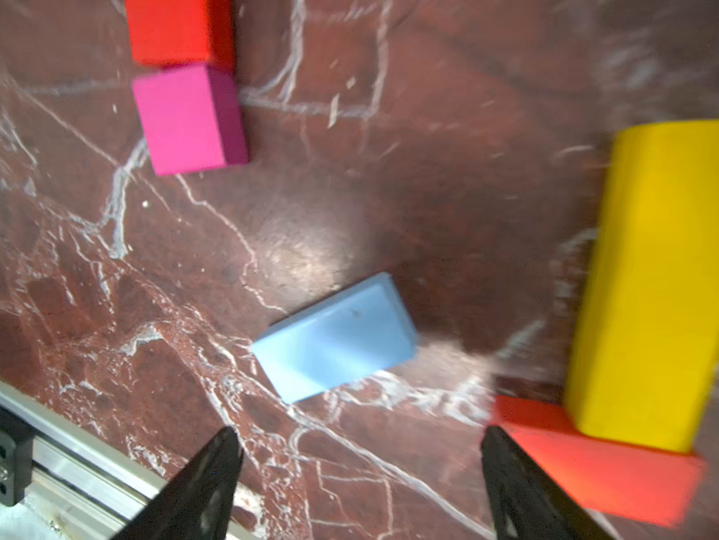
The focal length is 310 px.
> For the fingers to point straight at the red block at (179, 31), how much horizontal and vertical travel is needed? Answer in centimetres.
Left 5.7 cm, up 10.7 cm.
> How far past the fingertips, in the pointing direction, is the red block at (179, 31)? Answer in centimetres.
5.3 cm.
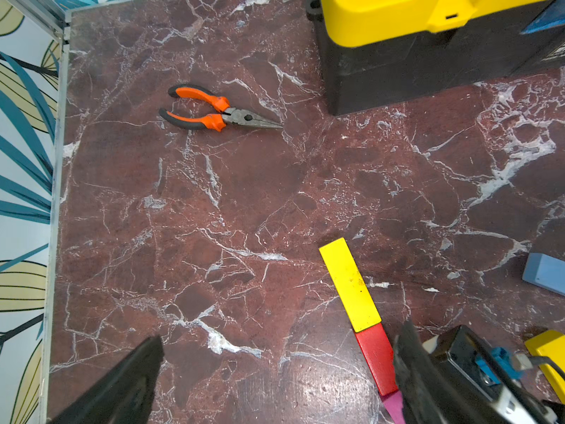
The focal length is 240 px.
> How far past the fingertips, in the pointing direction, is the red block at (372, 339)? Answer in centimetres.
10.1 cm.
